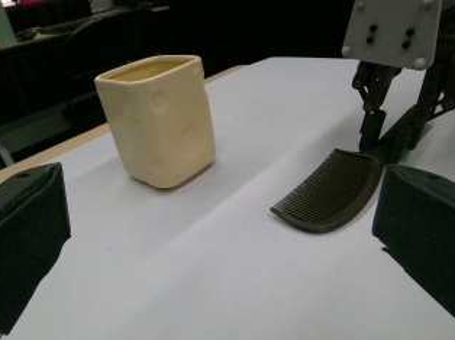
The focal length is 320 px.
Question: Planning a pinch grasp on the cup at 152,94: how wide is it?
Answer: 97 millimeters.

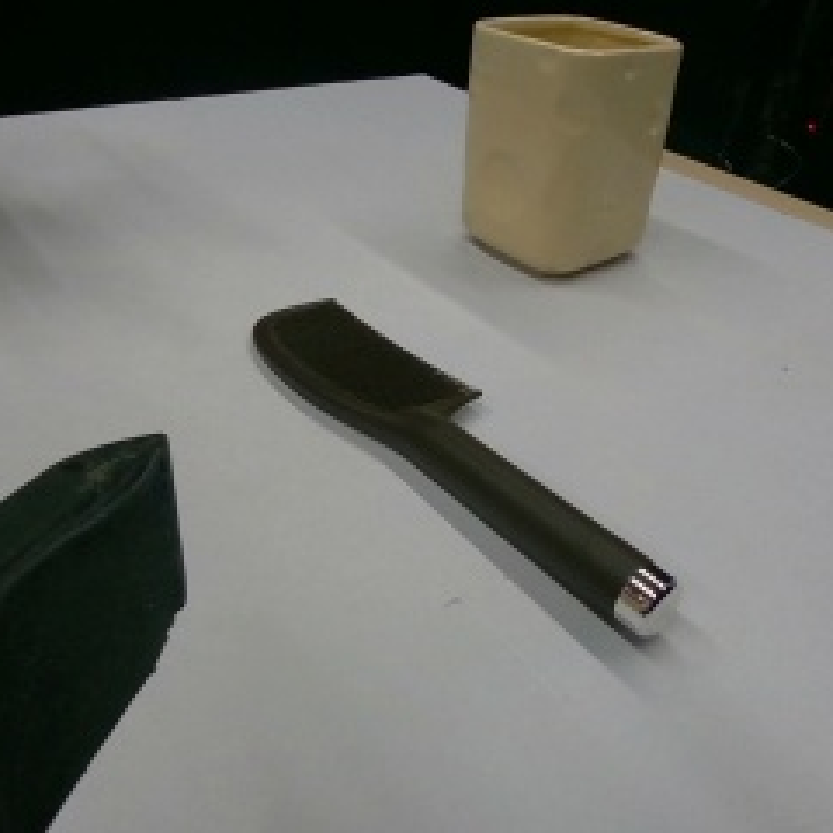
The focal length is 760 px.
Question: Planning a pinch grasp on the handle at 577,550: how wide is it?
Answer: 20 millimeters.

